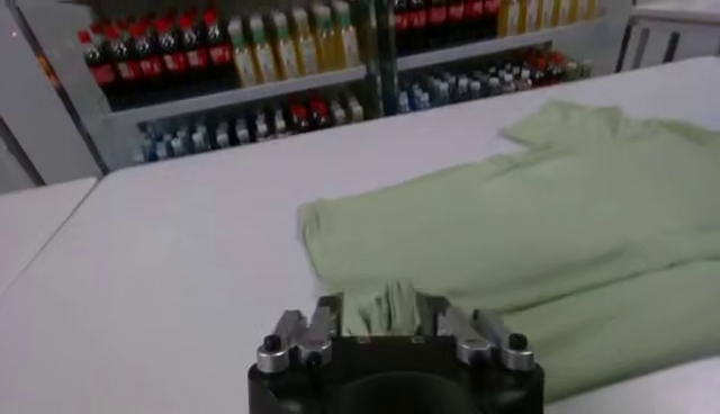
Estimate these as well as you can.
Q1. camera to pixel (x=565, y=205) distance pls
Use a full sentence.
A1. The camera is separated from pixel (x=565, y=205) by 40.7 cm.

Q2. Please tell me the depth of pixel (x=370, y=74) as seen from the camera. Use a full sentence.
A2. From where the picture was taken, pixel (x=370, y=74) is about 128.8 cm away.

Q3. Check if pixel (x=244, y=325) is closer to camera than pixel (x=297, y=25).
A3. yes

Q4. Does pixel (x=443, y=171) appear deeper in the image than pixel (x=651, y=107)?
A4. no

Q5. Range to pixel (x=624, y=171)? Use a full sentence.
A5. The distance from the camera to pixel (x=624, y=171) comes out to 45.2 cm.

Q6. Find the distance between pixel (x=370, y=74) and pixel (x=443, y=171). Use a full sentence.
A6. Taking depth into account, pixel (x=370, y=74) and pixel (x=443, y=171) are 91.4 cm apart.

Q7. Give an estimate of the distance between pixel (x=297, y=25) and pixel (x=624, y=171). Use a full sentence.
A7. As the crow flies, pixel (x=297, y=25) to pixel (x=624, y=171) is 109.1 cm.

